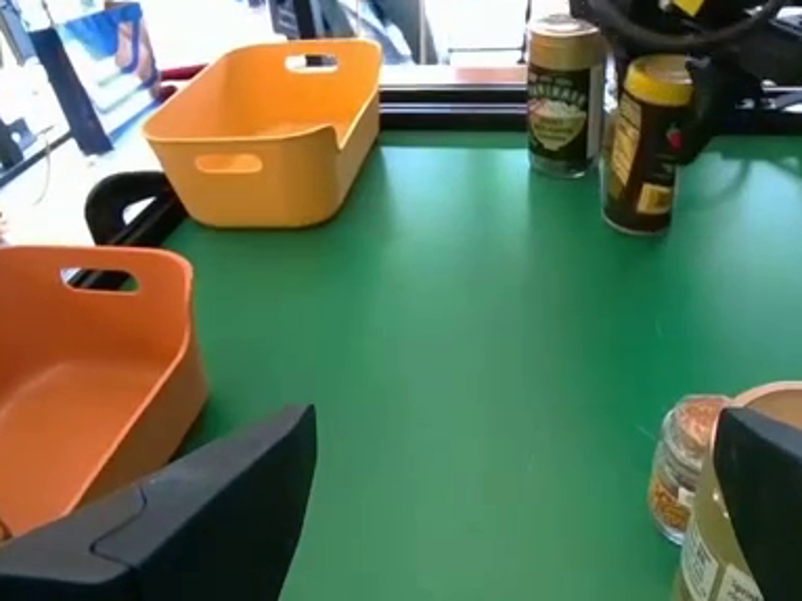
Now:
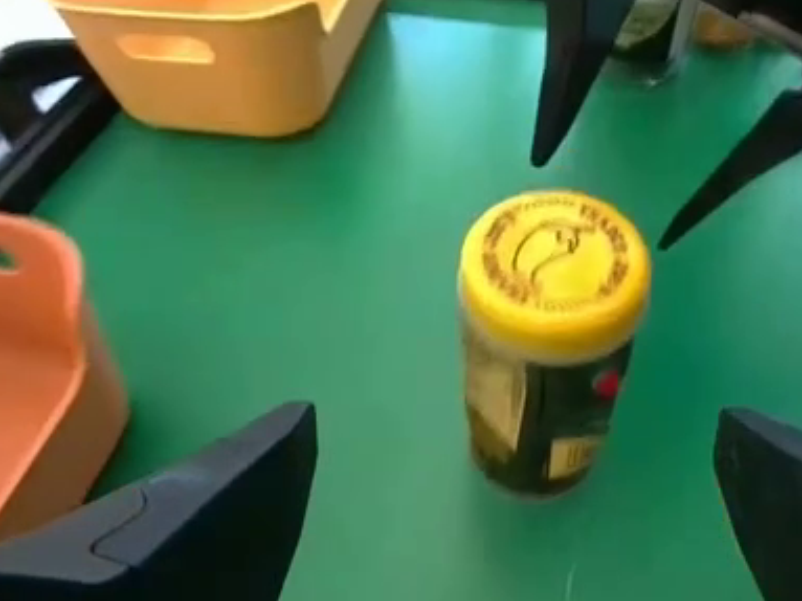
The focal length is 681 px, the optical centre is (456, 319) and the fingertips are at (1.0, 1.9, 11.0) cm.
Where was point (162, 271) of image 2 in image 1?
[224, 315]
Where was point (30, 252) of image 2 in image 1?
[156, 270]
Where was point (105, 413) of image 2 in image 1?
[192, 394]
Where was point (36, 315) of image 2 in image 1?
[150, 326]
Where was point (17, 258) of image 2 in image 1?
[143, 279]
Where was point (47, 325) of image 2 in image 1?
[156, 333]
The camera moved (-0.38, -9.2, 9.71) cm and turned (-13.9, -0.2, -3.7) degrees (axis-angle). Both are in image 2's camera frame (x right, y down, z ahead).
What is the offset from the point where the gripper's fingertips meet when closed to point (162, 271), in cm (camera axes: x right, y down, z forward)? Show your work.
Same point in image 1: (224, 315)
Lens distortion: small
Without the rotation = (224, 315) rotated by (13.9, 0.2, 3.7) degrees = (225, 131)
Parallax in y = 131 - 271 = -140 px
Pixels from centre = 131 - 319 = -188 px
Depth = (focal length * move down - pixels from centre * move ahead) / parallax = (681 * (-9.2) - (-188) * 9.71) / (-140) = (-6265.2 - (-1825.48)) / (-140) = -4439.72 / (-140) = 31.7 cm
Right of the camera = (x - centre x) * depth / focal length = (162 - 456) * 31.7 / 681 = -13.7 cm
Down from the camera = (y - centre y) * depth / focal length = (271 - 319) * 31.7 / 681 = -2.2 cm
From the fingertips = (right, down, depth) - fingertips = (-13.7, -2.2, 31.7) - (1.0, 1.9, 11.0) = (-14.7, -4.1, 20.7) cm
Between the fingers? no
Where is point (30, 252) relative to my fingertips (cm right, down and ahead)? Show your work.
Same point in image 1: (156, 270)
Lens distortion: small
Without the rotation = (156, 270) rotated by (13.9, 0.2, 3.7) degrees = (153, 77)
Parallax in y = 77 - 252 = -175 px
Pixels from centre = 77 - 319 = -242 px
Depth = (focal length * move down - pixels from centre * move ahead) / parallax = (681 * (-9.2) - (-242) * 9.71) / (-175) = (-6265.2 - (-2349.82)) / (-175) = -3915.38 / (-175) = 22.4 cm
Right of the camera: about -14.2 cm
Down from the camera: about -2.2 cm
From the fingertips = (right, down, depth) - fingertips = (-14.2, -2.2, 22.4) - (1.0, 1.9, 11.0) = (-15.2, -4.1, 11.4) cm
Between the fingers? no
